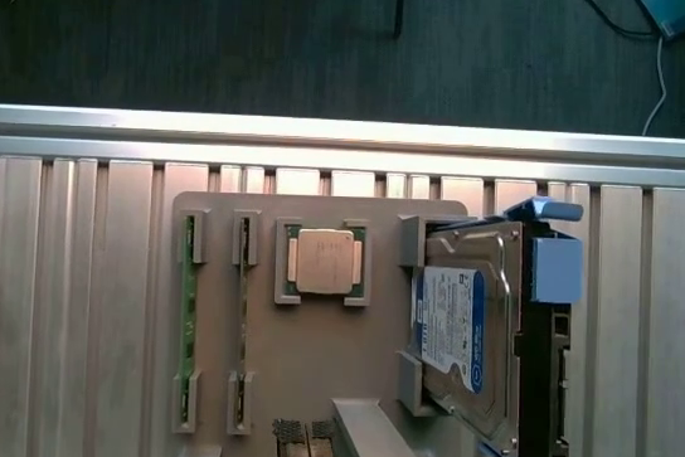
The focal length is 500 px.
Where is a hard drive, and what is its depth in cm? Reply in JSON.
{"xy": [496, 292], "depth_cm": 21.9}
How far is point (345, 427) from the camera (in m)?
0.30
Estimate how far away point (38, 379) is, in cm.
34.8
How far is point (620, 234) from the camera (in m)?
0.36
